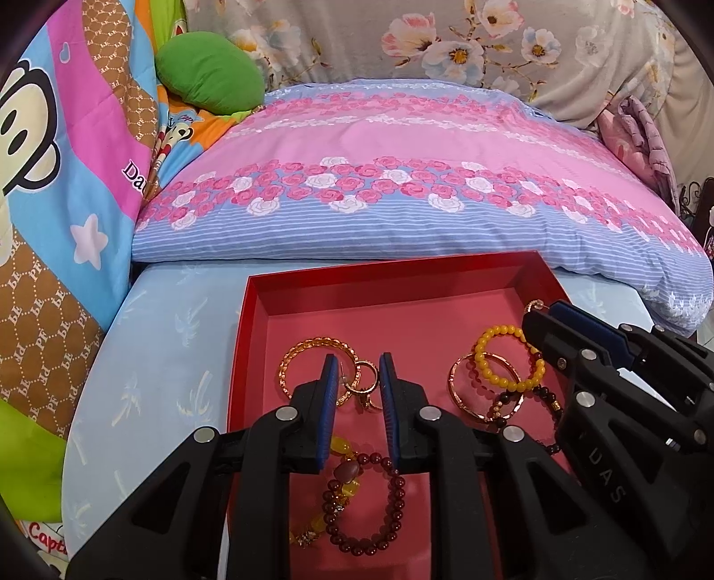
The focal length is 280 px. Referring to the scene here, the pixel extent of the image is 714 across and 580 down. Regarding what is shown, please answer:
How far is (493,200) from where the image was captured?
27.9 cm

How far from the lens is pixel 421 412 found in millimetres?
76

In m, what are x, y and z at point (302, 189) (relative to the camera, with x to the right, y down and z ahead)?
(-0.062, -0.114, 0.293)

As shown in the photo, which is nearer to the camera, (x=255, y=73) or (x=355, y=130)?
(x=355, y=130)

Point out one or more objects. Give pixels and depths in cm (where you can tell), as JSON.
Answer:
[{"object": "dark red bead bracelet", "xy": [366, 509]}, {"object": "red tray", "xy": [321, 299], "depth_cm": 21.4}, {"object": "thin gold bangle", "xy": [464, 393]}, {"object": "gold chain bracelet", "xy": [308, 345]}, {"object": "small gold hoop earring", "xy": [357, 383]}]

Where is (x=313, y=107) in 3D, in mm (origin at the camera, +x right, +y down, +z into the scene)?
(-105, -443, 555)

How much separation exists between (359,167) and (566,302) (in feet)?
0.936

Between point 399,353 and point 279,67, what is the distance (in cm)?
96.1

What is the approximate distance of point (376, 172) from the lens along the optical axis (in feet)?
1.039

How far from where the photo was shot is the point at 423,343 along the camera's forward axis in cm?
20.3

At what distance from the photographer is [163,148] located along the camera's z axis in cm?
34.5

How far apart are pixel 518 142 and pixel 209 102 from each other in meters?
0.692

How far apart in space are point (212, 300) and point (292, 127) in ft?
1.275

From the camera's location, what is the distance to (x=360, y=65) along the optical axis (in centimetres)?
68.6

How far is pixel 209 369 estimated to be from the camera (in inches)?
7.70

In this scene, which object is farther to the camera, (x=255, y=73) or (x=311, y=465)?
(x=255, y=73)

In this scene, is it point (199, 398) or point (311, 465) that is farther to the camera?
point (199, 398)

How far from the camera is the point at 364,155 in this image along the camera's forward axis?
0.350 meters
